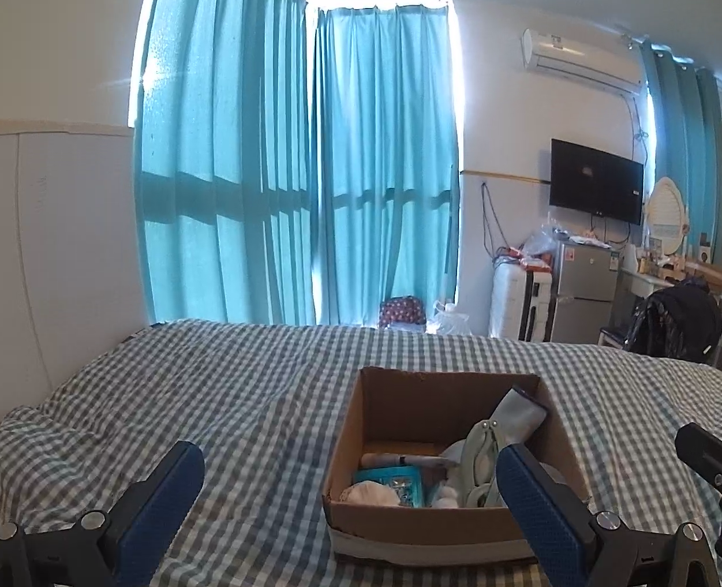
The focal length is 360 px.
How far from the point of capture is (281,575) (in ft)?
0.797

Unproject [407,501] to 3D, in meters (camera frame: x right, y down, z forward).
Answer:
(0.047, 0.201, 0.303)

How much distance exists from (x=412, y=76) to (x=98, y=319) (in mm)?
2316

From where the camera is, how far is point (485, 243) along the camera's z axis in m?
2.165

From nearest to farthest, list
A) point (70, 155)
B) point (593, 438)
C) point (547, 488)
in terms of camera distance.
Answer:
point (547, 488)
point (593, 438)
point (70, 155)

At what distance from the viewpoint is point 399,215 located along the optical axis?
91.94 inches

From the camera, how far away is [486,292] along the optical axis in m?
2.215

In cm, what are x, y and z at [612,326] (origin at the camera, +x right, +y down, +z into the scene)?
(153.2, 14.2, 177.0)

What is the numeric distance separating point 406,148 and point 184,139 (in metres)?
1.597

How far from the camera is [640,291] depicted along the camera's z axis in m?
1.693

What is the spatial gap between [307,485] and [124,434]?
0.938ft

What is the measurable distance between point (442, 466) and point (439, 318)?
1.456 metres

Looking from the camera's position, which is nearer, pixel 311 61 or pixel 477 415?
pixel 477 415

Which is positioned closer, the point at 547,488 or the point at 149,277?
the point at 547,488

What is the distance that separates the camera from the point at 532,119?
1910 mm

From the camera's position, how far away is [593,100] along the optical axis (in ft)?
5.786

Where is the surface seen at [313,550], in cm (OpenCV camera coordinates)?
(-4.6, 24.9, 27.8)

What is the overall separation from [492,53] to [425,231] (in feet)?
4.506

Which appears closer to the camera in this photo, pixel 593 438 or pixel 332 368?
pixel 593 438

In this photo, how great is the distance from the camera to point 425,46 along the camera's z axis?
2.008 m

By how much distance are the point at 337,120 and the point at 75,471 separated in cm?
237.6

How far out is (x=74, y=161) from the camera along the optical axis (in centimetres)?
50.3

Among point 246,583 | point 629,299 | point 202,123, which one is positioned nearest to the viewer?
point 246,583
